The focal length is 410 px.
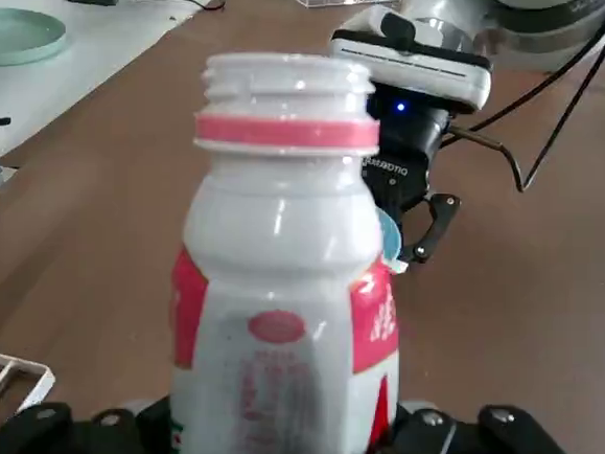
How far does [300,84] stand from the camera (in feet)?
0.251

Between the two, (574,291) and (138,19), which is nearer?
(574,291)

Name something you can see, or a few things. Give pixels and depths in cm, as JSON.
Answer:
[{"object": "small white plastic bottle", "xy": [283, 286], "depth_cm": 7.7}]

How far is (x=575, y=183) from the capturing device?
54.0 centimetres

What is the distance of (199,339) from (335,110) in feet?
0.174

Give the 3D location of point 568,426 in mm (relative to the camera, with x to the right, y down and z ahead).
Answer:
(198, 148, 291)

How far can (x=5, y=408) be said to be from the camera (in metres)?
0.253

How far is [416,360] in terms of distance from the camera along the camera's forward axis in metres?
0.315

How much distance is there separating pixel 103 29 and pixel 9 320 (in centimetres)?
59.0

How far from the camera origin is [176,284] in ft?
0.280

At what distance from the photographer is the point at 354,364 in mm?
83

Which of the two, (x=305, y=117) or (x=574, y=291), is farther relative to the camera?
(x=574, y=291)

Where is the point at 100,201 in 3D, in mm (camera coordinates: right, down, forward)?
(-196, -25, 398)

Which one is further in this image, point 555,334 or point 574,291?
point 574,291

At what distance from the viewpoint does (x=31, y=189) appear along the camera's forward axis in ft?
1.302

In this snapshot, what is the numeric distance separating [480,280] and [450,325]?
7.0 cm

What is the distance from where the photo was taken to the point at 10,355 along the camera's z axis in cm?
27.8
